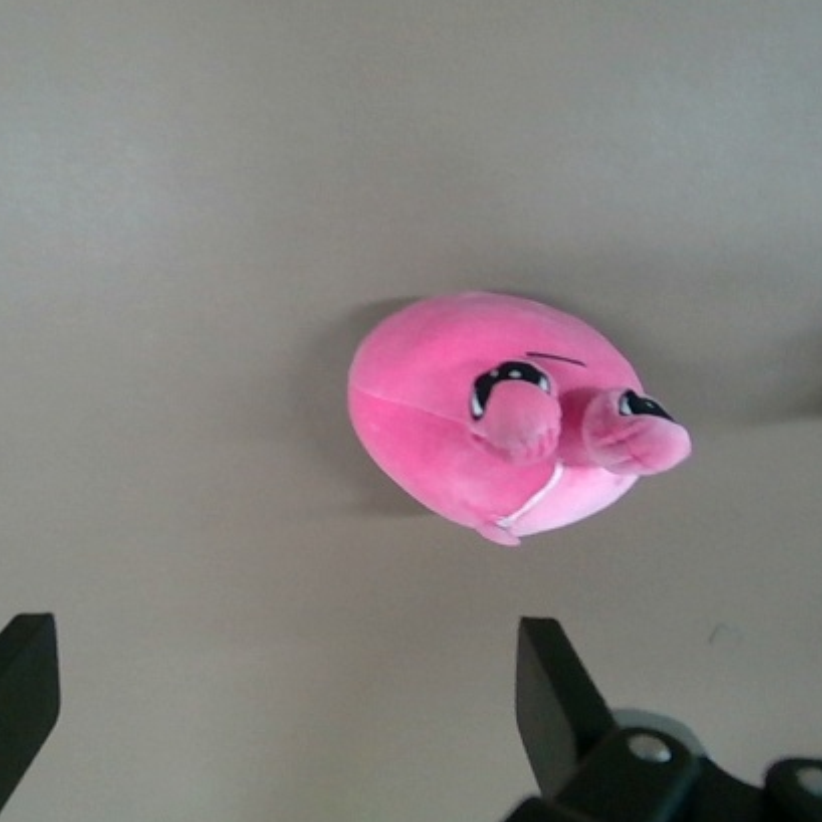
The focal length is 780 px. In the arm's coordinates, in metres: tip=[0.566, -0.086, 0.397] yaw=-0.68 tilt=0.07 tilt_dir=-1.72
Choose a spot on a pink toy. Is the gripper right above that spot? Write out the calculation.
Pink toy: at (493, 400)
Going straight down, the gripper lands at: (302, 371)
Error right in the picture ≈ 0.096 m
Error up in the picture ≈ 0.012 m (measured in the arm's xy plane; from this camera angle, the point appears below the landing spot)
Picture right, in the arm's axes = (cos(yaw), sin(yaw)) = (cos(-0.68), sin(-0.68)) = (0.778, -0.629)
Picture up, in the arm's axes = (-sin(yaw), cos(yaw)) = (0.629, 0.778)
Move = error right × picture right + error up × picture up = 0.096 × (0.778, -0.629) + 0.012 × (0.629, 0.778) = (0.082, -0.051) m
Goal = tip + move = (0.566, -0.086) + (0.082, -0.051) = (0.648, -0.137) m
Distance to move = √(0.082² + (-0.051)²) = 0.097 m
Lined up (within 0.02 m)? 0.097 ≥ 0.02, so no
